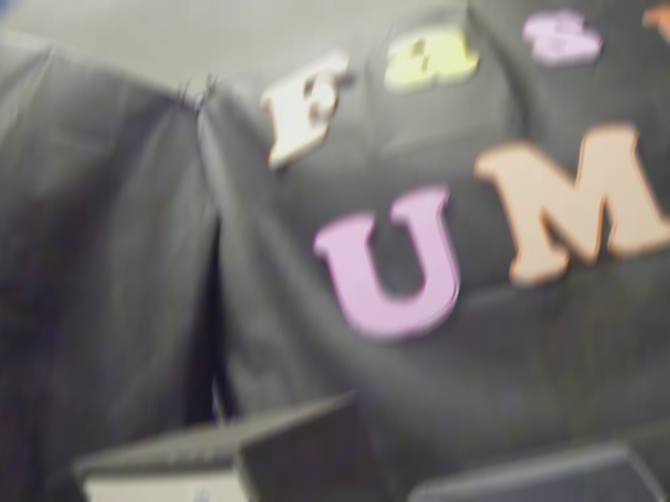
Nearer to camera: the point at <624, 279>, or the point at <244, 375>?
point at <624, 279>
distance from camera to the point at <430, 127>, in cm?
93.4
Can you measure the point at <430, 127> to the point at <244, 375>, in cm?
78.7
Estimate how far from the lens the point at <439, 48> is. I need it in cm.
100.7
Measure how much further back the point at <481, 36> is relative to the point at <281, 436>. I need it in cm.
53.5
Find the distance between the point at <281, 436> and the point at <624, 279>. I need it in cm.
68.2
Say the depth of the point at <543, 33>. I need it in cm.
90.6
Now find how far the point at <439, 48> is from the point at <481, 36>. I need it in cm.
11.6
